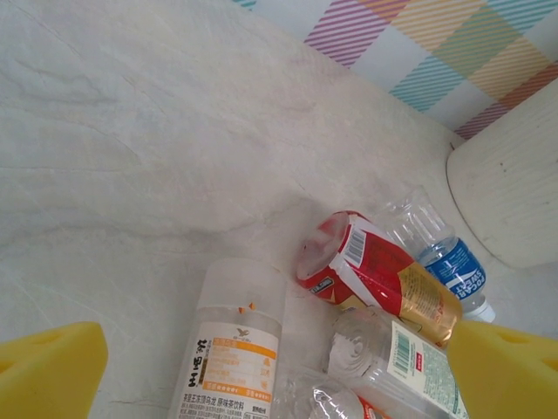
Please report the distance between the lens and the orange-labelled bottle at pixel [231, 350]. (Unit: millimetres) 186 millimetres
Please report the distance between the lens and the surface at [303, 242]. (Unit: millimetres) 322 millimetres
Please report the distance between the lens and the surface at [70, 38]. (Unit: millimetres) 285 millimetres
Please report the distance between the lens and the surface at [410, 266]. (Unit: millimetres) 283 millimetres
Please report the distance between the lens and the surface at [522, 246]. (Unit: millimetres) 468 millimetres
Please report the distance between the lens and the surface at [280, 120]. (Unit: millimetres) 383 millimetres
